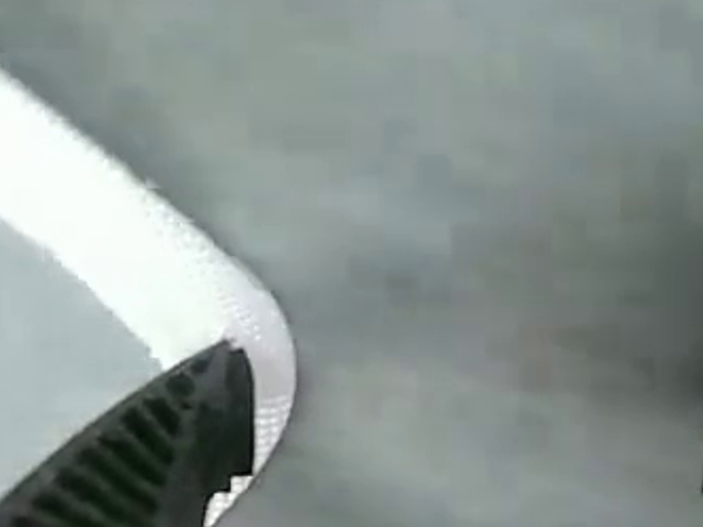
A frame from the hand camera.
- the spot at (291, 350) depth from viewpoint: 133 mm
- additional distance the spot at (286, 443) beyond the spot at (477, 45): 30 mm
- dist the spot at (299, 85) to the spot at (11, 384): 63 mm
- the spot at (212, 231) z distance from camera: 125 mm
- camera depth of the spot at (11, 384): 139 mm
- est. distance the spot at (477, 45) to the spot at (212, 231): 41 mm
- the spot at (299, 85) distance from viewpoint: 115 mm
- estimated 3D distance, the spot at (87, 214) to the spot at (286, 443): 44 mm
